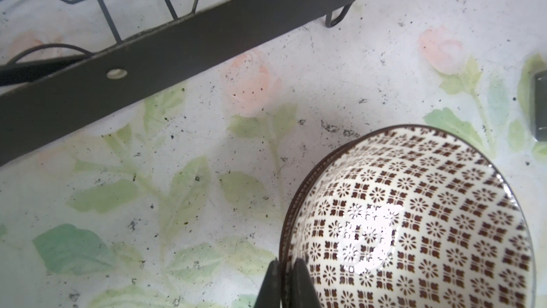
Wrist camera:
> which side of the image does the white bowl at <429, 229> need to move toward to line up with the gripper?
left
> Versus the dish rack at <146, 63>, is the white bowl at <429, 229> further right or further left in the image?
right
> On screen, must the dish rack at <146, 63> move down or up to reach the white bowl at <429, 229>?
down
